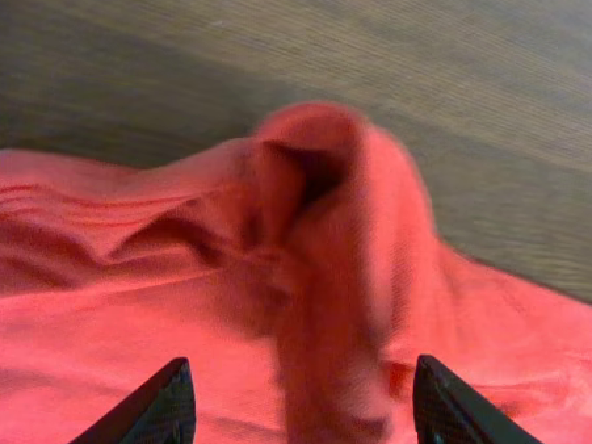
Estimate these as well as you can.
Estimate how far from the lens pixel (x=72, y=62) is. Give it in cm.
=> About 14.9 cm.
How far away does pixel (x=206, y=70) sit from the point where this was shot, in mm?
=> 165 mm, roughly.
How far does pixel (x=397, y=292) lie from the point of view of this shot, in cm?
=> I'd say 14.6 cm.
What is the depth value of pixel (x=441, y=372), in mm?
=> It's about 81 mm away.
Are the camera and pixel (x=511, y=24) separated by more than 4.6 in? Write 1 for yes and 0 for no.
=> 1
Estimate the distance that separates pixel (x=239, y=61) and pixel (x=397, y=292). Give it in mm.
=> I'd say 108 mm.
